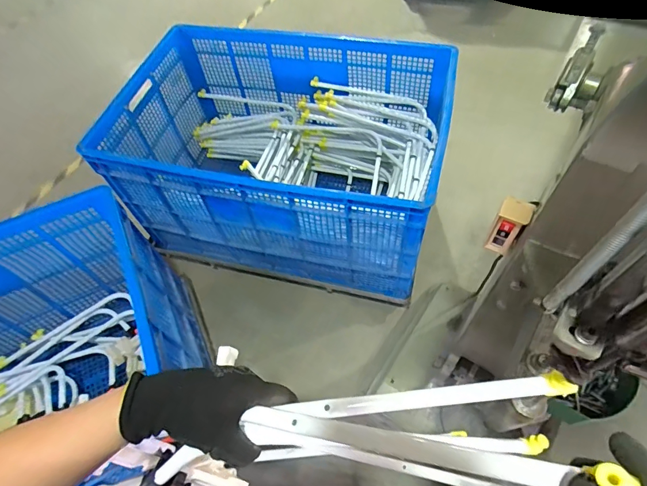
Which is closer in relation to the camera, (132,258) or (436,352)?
(132,258)

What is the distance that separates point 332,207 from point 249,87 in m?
0.851

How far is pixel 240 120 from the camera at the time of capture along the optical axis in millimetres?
1772

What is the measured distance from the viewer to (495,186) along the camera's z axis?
179.2 cm

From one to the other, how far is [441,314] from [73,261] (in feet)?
3.923

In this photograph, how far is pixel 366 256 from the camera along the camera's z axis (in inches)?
50.55

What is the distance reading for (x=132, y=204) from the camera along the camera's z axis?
138.1 centimetres

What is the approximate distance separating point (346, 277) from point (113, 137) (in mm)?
896

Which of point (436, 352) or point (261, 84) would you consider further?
point (261, 84)

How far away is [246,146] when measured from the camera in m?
1.815

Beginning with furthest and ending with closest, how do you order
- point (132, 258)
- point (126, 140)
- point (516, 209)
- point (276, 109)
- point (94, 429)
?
point (276, 109) → point (126, 140) → point (132, 258) → point (516, 209) → point (94, 429)

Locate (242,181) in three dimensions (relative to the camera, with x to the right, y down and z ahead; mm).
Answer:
(-224, -169, 1101)

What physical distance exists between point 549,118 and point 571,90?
4.782ft

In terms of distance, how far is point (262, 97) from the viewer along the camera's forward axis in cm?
167.9

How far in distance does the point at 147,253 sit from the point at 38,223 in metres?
0.276

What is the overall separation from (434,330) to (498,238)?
2.349 ft

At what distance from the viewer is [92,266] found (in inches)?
50.59

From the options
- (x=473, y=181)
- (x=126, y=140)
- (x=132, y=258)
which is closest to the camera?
(x=132, y=258)

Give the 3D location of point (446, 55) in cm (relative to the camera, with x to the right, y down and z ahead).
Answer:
(39.6, -60.1, 128.5)

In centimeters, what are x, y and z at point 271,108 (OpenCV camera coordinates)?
(-22.2, -57.2, 170.4)

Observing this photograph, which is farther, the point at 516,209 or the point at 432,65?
the point at 432,65

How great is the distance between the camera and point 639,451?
0.232m

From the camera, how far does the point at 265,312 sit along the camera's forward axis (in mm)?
1591
